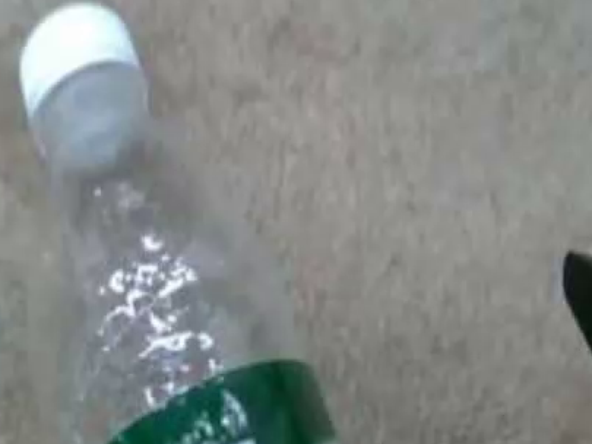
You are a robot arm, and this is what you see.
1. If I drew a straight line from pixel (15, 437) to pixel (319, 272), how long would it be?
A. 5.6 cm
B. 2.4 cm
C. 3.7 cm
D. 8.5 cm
D.
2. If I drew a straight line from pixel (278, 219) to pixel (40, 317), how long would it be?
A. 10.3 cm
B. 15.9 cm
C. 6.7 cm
C.
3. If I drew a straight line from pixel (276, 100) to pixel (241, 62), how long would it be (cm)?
1.4 cm.
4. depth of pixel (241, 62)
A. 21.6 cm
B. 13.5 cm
A.
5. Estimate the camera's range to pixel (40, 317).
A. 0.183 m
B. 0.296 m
A.
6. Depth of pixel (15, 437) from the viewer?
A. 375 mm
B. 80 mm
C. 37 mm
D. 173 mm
D.
